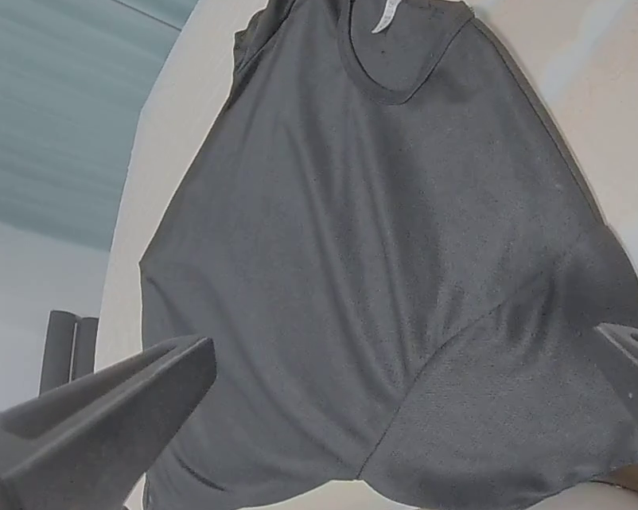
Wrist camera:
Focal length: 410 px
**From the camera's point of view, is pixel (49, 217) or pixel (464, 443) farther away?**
pixel (49, 217)

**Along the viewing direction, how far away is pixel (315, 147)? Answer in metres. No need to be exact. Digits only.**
0.30

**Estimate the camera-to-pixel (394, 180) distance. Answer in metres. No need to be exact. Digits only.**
0.22

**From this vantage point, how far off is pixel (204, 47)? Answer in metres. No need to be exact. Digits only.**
0.83

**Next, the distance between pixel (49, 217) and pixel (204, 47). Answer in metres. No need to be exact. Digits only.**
2.07

